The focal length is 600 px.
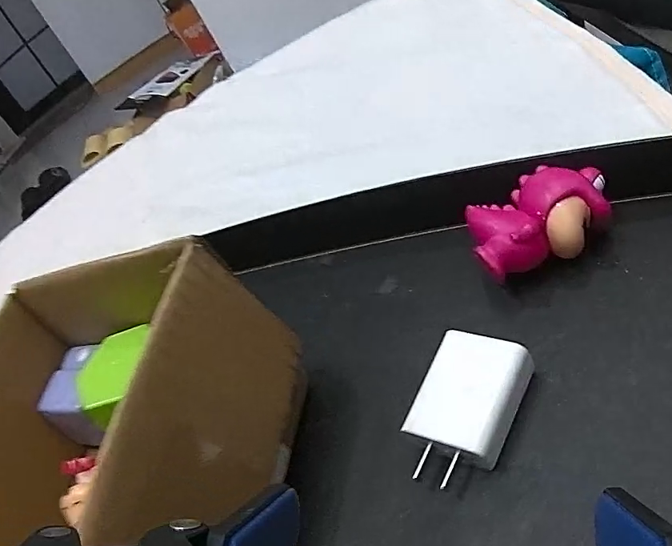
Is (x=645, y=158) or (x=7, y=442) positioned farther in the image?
(x=7, y=442)

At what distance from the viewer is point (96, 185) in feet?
2.028

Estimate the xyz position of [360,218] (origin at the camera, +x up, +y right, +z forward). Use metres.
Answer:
(0.029, 0.012, 0.315)

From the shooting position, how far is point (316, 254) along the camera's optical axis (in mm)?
341

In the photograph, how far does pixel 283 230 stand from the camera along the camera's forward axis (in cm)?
33.6

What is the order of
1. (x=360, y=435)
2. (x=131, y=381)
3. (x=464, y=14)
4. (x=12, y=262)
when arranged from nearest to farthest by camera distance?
1. (x=131, y=381)
2. (x=360, y=435)
3. (x=464, y=14)
4. (x=12, y=262)

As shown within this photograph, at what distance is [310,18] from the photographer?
1.481 meters

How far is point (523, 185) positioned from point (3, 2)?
3.354 meters

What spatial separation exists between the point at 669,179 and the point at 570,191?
0.056 meters

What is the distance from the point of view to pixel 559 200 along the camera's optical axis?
0.787 ft

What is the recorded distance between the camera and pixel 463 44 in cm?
44.5

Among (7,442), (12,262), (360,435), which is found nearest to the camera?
(360,435)

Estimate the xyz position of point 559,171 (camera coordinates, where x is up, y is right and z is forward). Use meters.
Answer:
(0.047, 0.096, 0.247)

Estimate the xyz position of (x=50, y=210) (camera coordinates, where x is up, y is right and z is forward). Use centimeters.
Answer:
(8.2, -34.3, 65.3)

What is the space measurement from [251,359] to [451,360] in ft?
0.258

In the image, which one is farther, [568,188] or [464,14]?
[464,14]

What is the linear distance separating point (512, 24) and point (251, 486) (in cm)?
39.3

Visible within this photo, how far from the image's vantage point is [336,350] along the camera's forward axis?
28.9cm

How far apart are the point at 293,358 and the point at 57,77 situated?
332.2 cm

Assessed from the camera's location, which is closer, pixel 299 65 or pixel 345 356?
pixel 345 356

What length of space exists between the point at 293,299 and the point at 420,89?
0.651 ft

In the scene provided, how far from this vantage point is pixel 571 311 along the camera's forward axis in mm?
240

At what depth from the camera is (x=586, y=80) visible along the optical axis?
0.345m
